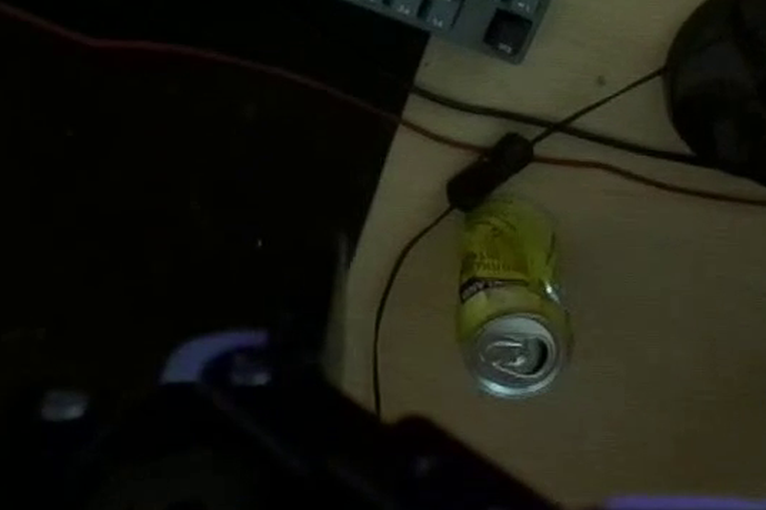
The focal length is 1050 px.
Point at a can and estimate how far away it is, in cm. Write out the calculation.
Position in the image: (515, 316)
Opposite edges: (459, 304), (558, 289)
Span in pixels = sqrt((558 - 459)^2 + (304 - 289)^2) = 100 px
Physical span: about 5.3 cm
Depth = focal length * physical span / span in pixels = 1050 * 5.3 / 100 = 55.6 cm
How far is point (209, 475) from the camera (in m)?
0.112
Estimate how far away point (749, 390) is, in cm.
70.4
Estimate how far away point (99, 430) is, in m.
0.104
